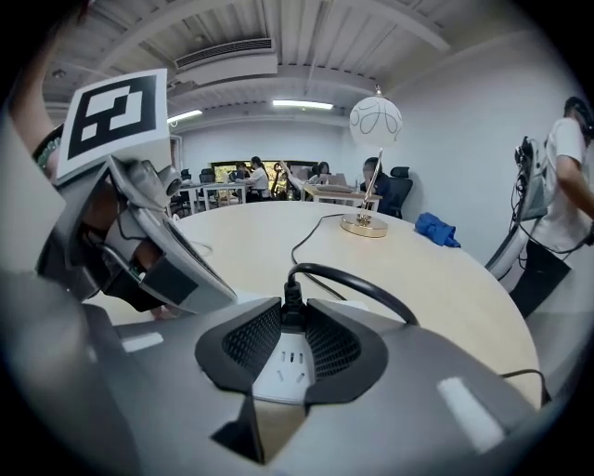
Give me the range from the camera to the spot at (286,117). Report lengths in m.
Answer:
roughly 2.64 m
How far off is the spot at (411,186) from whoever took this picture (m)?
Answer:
roughly 1.43 m
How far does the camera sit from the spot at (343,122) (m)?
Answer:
roughly 2.59 m
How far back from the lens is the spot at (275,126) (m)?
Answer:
roughly 2.96 m
